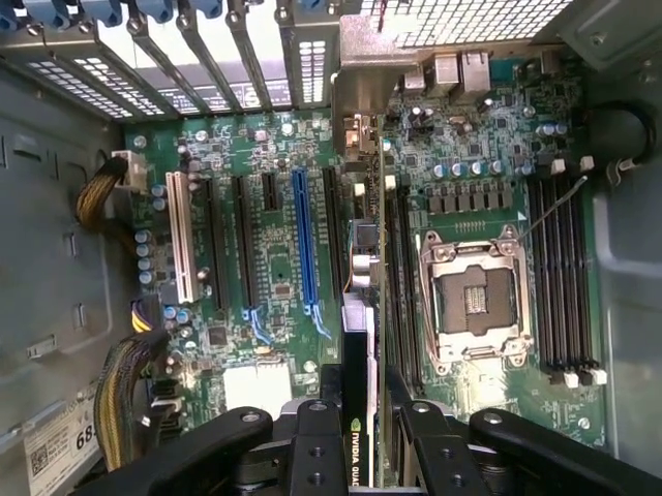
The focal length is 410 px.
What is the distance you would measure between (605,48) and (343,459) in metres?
0.252

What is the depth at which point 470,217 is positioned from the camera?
0.285 meters

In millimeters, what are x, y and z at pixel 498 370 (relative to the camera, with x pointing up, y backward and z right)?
(-84, -289, 118)

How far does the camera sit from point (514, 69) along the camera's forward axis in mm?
278

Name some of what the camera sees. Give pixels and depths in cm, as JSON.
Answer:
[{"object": "CPU socket", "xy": [471, 295], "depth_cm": 28.6}]

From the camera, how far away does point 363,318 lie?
147mm

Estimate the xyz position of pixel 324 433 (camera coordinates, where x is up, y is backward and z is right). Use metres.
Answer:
(-0.044, -0.098, -0.002)

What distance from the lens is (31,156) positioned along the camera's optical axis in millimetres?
192

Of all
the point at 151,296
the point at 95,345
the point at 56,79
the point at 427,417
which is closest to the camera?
the point at 427,417

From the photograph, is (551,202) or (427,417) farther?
(551,202)

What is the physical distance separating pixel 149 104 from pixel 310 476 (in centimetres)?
23.6

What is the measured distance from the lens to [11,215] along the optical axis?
0.176 meters

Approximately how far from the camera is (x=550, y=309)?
290 mm

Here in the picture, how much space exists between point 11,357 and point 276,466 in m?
0.138

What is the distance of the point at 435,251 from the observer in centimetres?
28.0

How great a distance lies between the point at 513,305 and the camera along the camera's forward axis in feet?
0.942

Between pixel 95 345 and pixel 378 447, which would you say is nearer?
pixel 378 447

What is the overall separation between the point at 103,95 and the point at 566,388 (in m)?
0.354
